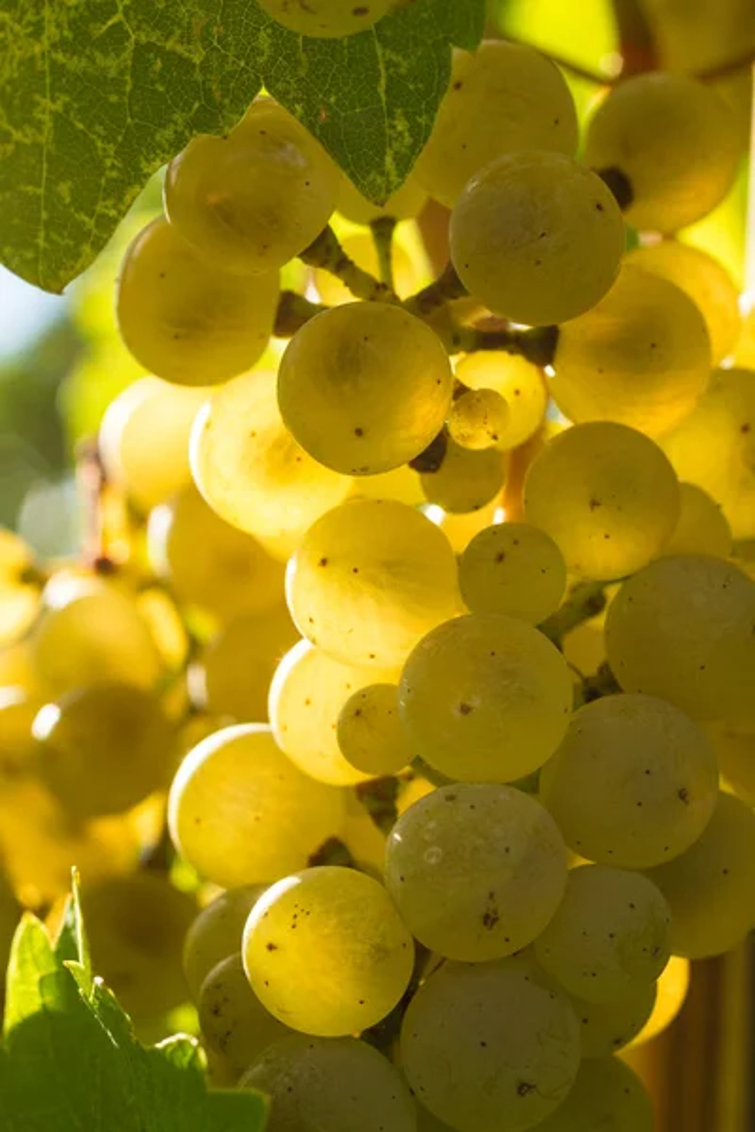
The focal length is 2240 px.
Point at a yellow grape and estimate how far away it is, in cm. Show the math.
Location: (248, 808)
Edge pixels: (174, 783), (336, 834)
Size in the image = √((336 - 174)² + (834 - 783)²) = 170 px
Physical size ≈ 1.5 cm
Distance from the camera = focal length × physical size / size in the image = 2240 × 1.5 / 170 = 19.8 cm
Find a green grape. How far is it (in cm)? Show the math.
Location: (476, 870)
Edge pixels: (385, 866), (565, 874)
Size in the image = √((565 - 385)² + (874 - 866)²) = 180 px
Physical size ≈ 1.4 cm
Distance from the camera = focal length × physical size / size in the image = 2240 × 1.4 / 180 = 17.4 cm
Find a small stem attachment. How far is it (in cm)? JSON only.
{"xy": [344, 268], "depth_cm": 18.9}
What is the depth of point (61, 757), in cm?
21.7
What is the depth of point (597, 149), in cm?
20.5
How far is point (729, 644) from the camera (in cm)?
18.2
